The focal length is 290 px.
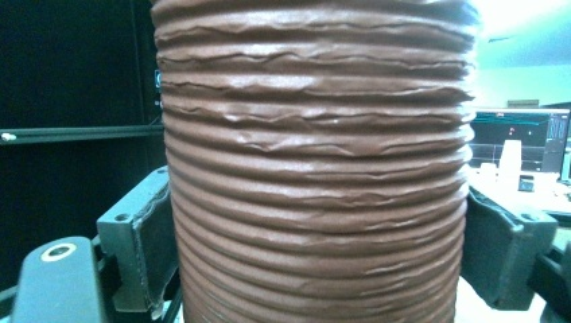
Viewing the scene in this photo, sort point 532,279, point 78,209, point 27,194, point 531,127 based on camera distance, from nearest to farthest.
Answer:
point 532,279 → point 27,194 → point 78,209 → point 531,127

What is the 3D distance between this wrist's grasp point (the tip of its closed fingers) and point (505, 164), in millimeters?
1550

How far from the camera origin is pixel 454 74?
0.053 metres

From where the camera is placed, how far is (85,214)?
0.977 metres

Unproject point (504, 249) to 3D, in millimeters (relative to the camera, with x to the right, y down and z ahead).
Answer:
(51, 21, 67)

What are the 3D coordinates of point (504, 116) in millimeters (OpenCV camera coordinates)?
(1148, -234, 1519)

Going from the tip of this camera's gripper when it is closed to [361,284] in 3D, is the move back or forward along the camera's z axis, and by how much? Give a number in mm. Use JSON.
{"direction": "back", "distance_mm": 58}

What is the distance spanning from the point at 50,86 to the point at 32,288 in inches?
41.16

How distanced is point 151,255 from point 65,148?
1.045m

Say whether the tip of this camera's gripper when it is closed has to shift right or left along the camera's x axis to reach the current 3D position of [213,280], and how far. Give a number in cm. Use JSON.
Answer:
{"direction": "left", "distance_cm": 2.3}

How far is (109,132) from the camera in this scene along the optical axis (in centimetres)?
99.8

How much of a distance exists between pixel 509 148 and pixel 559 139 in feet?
1.441

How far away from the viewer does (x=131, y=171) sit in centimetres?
112.3

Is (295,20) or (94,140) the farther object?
(94,140)

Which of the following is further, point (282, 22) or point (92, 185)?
point (92, 185)

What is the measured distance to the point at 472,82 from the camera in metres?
0.056

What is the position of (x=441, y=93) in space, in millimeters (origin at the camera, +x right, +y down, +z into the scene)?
(28, -12, 52)

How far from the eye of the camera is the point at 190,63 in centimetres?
5.3

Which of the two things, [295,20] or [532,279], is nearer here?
[295,20]

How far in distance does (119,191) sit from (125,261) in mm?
1184

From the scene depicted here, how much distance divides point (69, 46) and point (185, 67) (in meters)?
1.089

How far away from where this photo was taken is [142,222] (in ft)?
0.213

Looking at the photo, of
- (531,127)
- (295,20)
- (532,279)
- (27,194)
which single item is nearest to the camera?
(295,20)

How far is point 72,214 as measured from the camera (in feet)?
3.075

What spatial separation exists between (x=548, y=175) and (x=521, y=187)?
0.357 ft

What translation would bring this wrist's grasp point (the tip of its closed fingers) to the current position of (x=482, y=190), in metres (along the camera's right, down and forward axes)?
(0.043, 0.001, -0.036)

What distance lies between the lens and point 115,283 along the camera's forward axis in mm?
65
